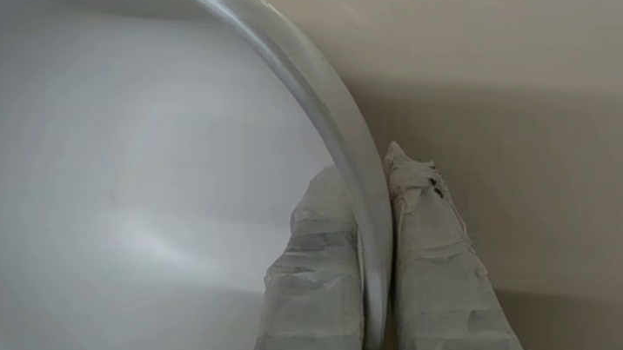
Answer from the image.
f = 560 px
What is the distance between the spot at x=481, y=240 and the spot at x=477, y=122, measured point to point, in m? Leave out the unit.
0.034
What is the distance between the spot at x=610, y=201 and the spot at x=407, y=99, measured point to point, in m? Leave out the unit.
0.059
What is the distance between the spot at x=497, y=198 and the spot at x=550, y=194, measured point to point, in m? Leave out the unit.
0.014
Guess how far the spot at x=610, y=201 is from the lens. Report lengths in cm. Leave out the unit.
14.3
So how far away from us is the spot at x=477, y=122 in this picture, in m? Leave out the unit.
0.145
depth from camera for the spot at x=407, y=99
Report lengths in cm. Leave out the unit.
14.8
